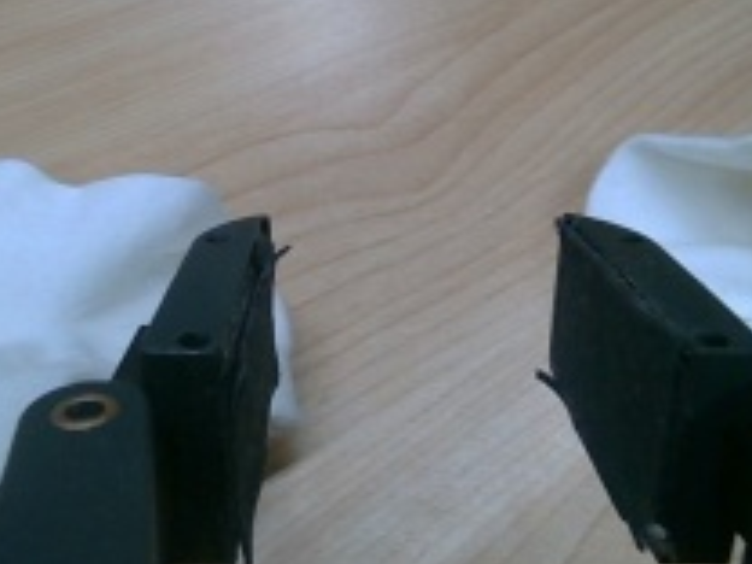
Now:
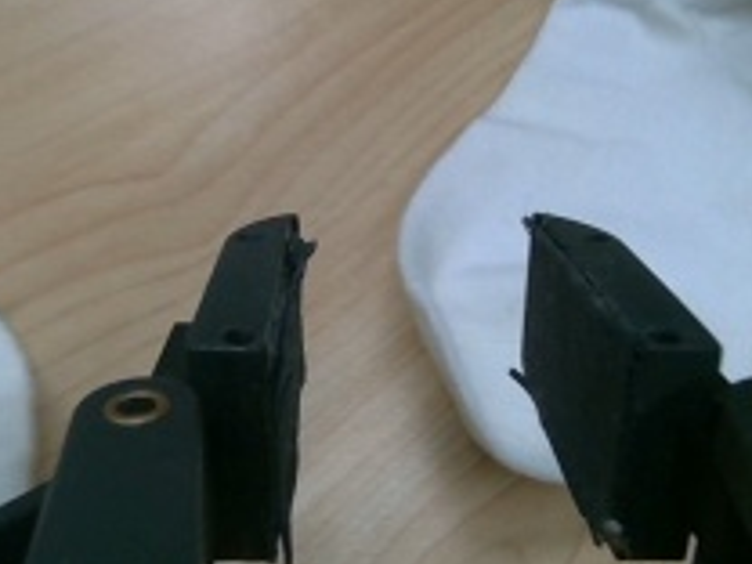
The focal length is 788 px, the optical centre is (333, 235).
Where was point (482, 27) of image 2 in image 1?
[676, 18]
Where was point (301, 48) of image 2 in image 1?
[503, 25]
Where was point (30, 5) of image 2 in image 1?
out of view
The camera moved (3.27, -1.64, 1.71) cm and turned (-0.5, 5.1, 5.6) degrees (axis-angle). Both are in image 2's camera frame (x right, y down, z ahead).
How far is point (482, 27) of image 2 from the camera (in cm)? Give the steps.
In image 1: (676, 18)
Lens distortion: small
Without the rotation = (676, 18) rotated by (0.5, -5.1, -5.6) degrees = (574, -10)
Disparity in x = 574 - 482 = 92 px
Pixels from centre = 574 - 333 = 241 px
Depth = (focal length * move right - pixels from centre * move ahead) / disparity = (788 * 3.27 - 241 * 1.71) / 92 = (2576.76 - 412.11) / 92 = 2164.65 / 92 = 23.5 cm
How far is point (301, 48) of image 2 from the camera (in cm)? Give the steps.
In image 1: (503, 25)
Lens distortion: small
Without the rotation = (503, 25) rotated by (0.5, -5.1, -5.6) degrees = (410, 9)
Disparity in x = 410 - 301 = 109 px
Pixels from centre = 410 - 333 = 77 px
Depth = (focal length * move right - pixels from centre * move ahead) / disparity = (788 * 3.27 - 77 * 1.71) / 109 = (2576.76 - 131.67) / 109 = 2445.09 / 109 = 22.4 cm
